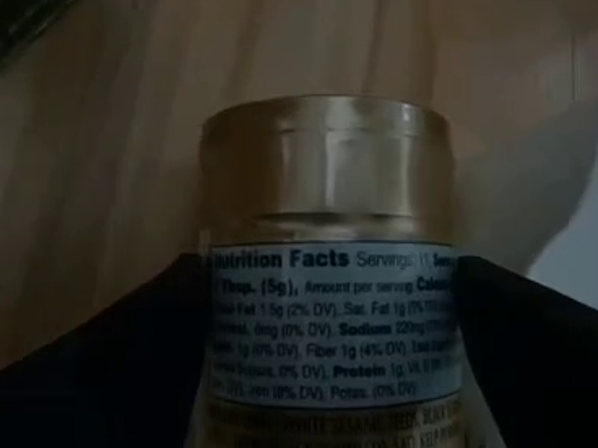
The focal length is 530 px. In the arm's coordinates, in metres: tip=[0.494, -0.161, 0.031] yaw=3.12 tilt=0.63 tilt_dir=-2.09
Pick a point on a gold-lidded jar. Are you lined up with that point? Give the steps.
Gold-lidded jar: pixel (330, 283)
Where the gripper would land, going straight down: (338, 276)
Gap right in the picture ≈ -0.009 m
Gap up in the picture ≈ -0.001 m
Picture right, in the arm's axes = (cos(yaw), sin(yaw)) = (cos(3.12), sin(3.12)) = (-1.000, 0.022)
Picture up, in the arm's axes = (-sin(yaw), cos(yaw)) = (-0.022, -1.000)
Move = gap right * picture right + gap up * picture up = -0.009 * (-1.000, 0.022) + (-0.001) * (-0.022, -1.000) = (0.009, 0.001) m
Goal = tip + move = (0.494, -0.161) + (0.009, 0.001) = (0.503, -0.160) m
Length of the move = sqrt(0.009^2 + 0.001^2) = 0.009 m
Lined up (within 0.02 m)? 0.009 < 0.02, so yes
